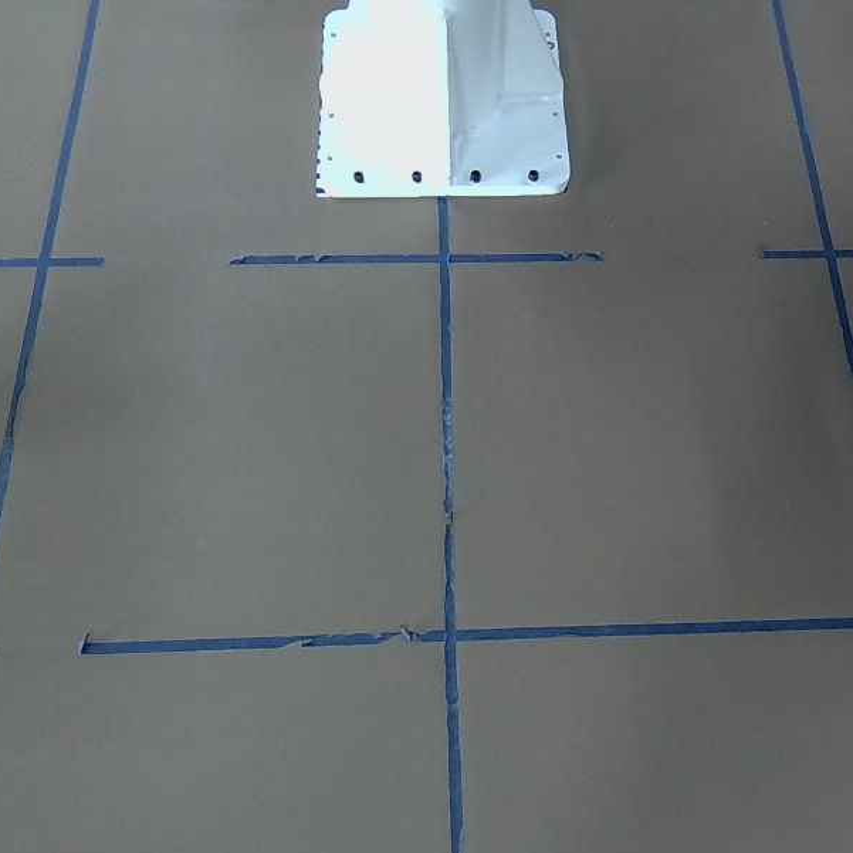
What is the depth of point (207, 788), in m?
0.778
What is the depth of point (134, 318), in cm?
95.2
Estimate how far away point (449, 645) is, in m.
0.834
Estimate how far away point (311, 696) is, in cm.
81.0
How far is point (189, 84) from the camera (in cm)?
107.9
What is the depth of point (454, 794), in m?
0.781
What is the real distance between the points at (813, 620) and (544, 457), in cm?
27.9
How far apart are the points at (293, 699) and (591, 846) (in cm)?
26.8
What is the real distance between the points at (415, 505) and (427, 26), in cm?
44.7
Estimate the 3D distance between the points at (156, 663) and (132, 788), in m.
0.100
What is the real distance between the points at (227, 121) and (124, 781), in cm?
69.7
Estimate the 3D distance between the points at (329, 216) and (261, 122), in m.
0.149
